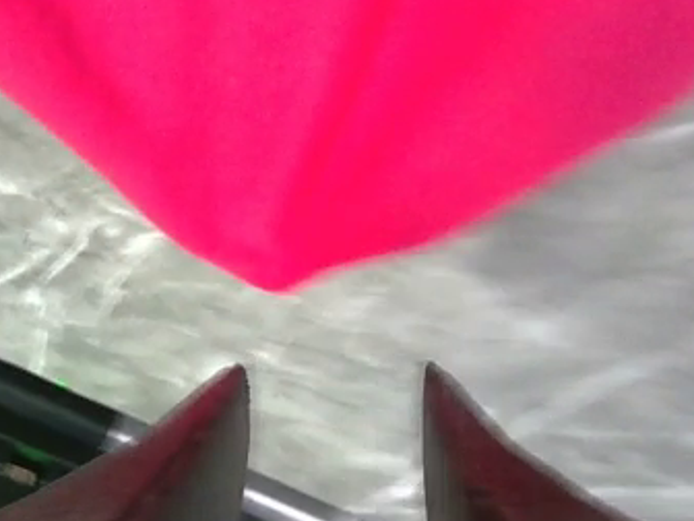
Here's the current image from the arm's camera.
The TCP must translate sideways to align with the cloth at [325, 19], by 0.3 centimetres to the left.
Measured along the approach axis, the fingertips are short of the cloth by 7.0 centimetres.
